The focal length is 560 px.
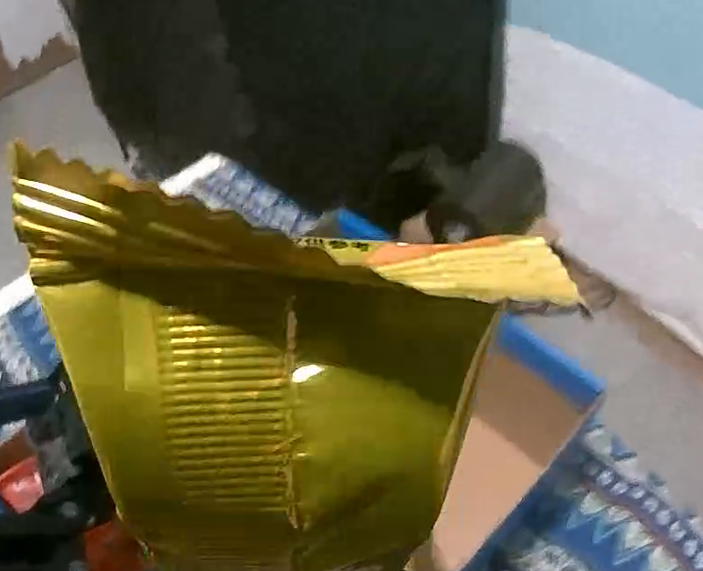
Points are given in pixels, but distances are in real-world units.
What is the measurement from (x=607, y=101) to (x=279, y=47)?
49.4 centimetres

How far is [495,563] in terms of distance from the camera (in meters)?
0.32

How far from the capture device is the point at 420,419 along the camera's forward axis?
0.06 meters

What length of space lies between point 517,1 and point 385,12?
26.6 centimetres

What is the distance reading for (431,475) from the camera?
6.2cm

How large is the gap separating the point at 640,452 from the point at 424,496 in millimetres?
865

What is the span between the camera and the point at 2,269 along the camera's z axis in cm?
118.7

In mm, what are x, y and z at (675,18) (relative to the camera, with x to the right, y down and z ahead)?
(438, -376, 604)

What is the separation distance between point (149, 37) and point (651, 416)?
906 mm

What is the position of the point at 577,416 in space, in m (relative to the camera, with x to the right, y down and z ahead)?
(0.136, 0.073, 0.310)

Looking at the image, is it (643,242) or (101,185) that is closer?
(101,185)

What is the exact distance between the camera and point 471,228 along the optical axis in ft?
2.77

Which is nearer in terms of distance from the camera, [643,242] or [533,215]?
[643,242]

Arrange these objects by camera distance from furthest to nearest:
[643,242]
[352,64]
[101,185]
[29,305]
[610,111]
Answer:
1. [643,242]
2. [610,111]
3. [352,64]
4. [29,305]
5. [101,185]

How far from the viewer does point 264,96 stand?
2.102 ft

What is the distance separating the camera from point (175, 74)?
0.64 metres

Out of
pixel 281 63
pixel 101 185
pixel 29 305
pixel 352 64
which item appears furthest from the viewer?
pixel 352 64

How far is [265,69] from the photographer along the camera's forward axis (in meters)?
0.62

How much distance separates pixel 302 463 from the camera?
2.34 inches

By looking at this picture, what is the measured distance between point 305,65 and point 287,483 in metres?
0.66

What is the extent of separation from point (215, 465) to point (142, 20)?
2.246 feet

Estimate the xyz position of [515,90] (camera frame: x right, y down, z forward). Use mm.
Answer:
(283, -340, 899)

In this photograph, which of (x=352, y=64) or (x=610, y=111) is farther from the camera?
(x=610, y=111)
